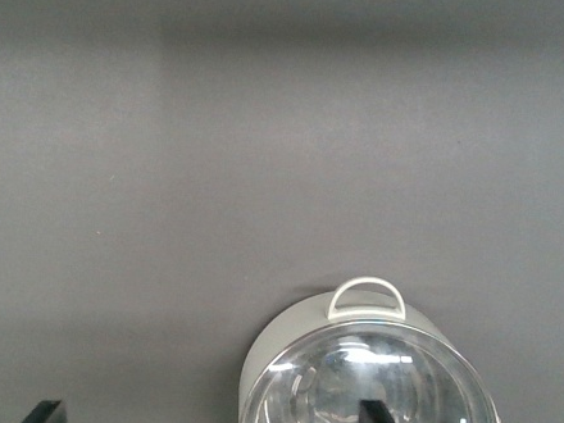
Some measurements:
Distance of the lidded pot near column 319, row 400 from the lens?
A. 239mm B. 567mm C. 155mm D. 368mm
B. 567mm
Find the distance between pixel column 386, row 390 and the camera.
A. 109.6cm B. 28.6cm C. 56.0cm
C. 56.0cm
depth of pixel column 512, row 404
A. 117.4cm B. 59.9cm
B. 59.9cm
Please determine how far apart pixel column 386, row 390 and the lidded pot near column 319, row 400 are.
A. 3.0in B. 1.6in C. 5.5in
A. 3.0in
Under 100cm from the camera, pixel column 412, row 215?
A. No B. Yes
B. Yes
